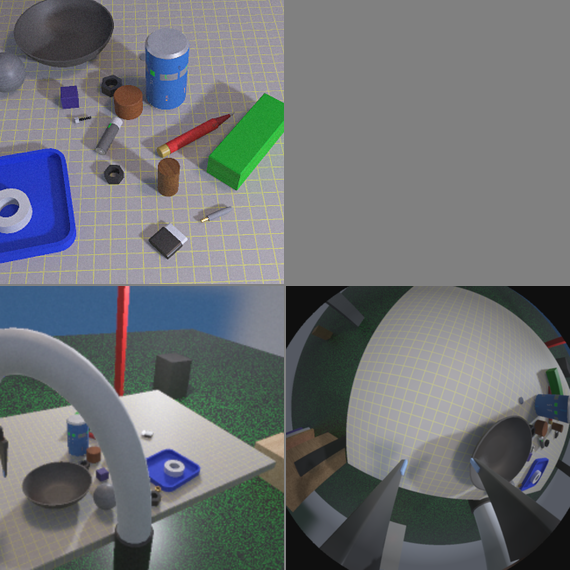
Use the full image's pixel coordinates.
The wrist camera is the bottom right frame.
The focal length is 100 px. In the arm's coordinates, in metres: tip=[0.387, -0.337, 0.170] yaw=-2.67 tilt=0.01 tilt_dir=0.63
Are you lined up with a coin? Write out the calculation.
Coin: pixel (520, 400)
Where the gripper would land: (435, 432)
Error right in the picture ≈ 0.215 m
Error up in the picture ≈ 0.081 m
Picture right, in the arm's axes = (cos(yaw), sin(yaw)) = (cos(-2.67), sin(-2.67)) = (-0.891, -0.454)
Picture up, in the arm's axes = (-sin(yaw), cos(yaw)) = (0.454, -0.891)
Move = error right * picture right + error up * picture up = 0.215 * (-0.891, -0.454) + 0.081 * (0.454, -0.891) = (-0.155, -0.170) m
Target = tip + move = (0.387, -0.337) + (-0.155, -0.170) = (0.232, -0.507) m
Length of the move = sqrt((-0.155)^2 + (-0.170)^2) = 0.230 m
Lined up (within 0.02 m)? 0.230 >= 0.02, so no
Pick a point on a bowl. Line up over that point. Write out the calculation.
Bowl: pixel (503, 449)
Where the gripper would land: (435, 432)
Error right in the picture ≈ 0.168 m
Error up in the picture ≈ -0.042 m
Picture right, in the arm's axes = (cos(yaw), sin(yaw)) = (cos(-2.67), sin(-2.67)) = (-0.891, -0.454)
Picture up, in the arm's axes = (-sin(yaw), cos(yaw)) = (0.454, -0.891)
Move = error right * picture right + error up * picture up = 0.168 * (-0.891, -0.454) + (-0.042) * (0.454, -0.891) = (-0.169, -0.039) m
Target = tip + move = (0.387, -0.337) + (-0.169, -0.039) = (0.218, -0.376) m
Length of the move = sqrt((-0.169)^2 + (-0.039)^2) = 0.173 m
Already lined up (within 0.02 m)? 0.173 >= 0.02, so no
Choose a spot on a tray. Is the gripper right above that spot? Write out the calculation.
Tray: pixel (531, 470)
Where the gripper would land: (435, 432)
Error right in the picture ≈ 0.366 m
Error up in the picture ≈ -0.149 m
Picture right, in the arm's axes = (cos(yaw), sin(yaw)) = (cos(-2.67), sin(-2.67)) = (-0.891, -0.454)
Picture up, in the arm's axes = (-sin(yaw), cos(yaw)) = (0.454, -0.891)
Move = error right * picture right + error up * picture up = 0.366 * (-0.891, -0.454) + (-0.149) * (0.454, -0.891) = (-0.394, -0.033) m
Target = tip + move = (0.387, -0.337) + (-0.394, -0.033) = (-0.007, -0.370) m
Length of the move = sqrt((-0.394)^2 + (-0.033)^2) = 0.395 m
Lined up (within 0.02 m)? 0.395 >= 0.02, so no
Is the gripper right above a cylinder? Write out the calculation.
Cylinder: pixel (540, 427)
Where the gripper would land: (435, 432)
Error right in the picture ≈ 0.301 m
Error up in the picture ≈ 0.017 m
Picture right, in the arm's axes = (cos(yaw), sin(yaw)) = (cos(-2.67), sin(-2.67)) = (-0.891, -0.454)
Picture up, in the arm's axes = (-sin(yaw), cos(yaw)) = (0.454, -0.891)
Move = error right * picture right + error up * picture up = 0.301 * (-0.891, -0.454) + 0.017 * (0.454, -0.891) = (-0.260, -0.152) m
Target = tip + move = (0.387, -0.337) + (-0.260, -0.152) = (0.127, -0.489) m
Length of the move = sqrt((-0.260)^2 + (-0.152)^2) = 0.301 m
Lined up (within 0.02 m)? 0.301 >= 0.02, so no
